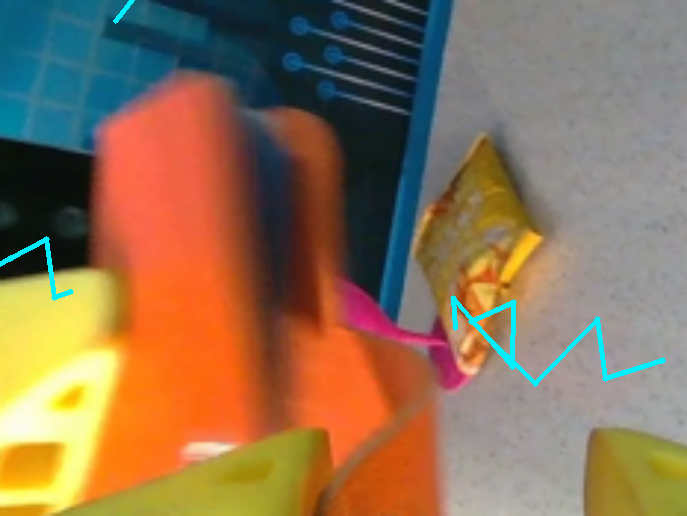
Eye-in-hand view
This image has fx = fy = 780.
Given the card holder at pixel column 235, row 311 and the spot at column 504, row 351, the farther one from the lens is the spot at column 504, row 351.
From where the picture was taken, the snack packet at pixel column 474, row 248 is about 22.6 inches away.
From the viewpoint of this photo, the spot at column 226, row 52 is 29.0 inches away.
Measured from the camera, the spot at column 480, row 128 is 25.7 inches away.
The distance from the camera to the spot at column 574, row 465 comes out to 18.9 inches.
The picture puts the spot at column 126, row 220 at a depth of 5.1 inches.
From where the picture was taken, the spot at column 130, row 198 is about 5.0 inches away.
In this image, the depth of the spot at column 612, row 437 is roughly 3.3 inches.
